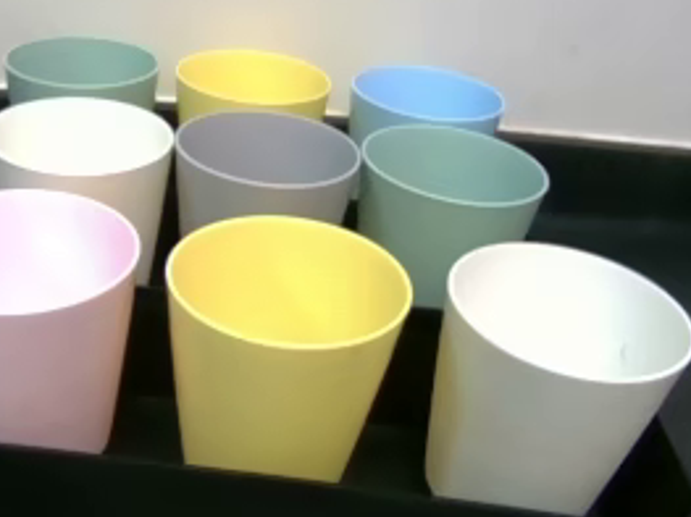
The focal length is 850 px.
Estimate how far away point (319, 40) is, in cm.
45.8
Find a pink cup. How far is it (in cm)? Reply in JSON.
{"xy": [17, 255], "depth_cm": 29.5}
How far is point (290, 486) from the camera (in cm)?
24.9
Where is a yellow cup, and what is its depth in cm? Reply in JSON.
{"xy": [290, 289], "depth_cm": 29.9}
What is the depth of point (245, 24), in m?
0.455
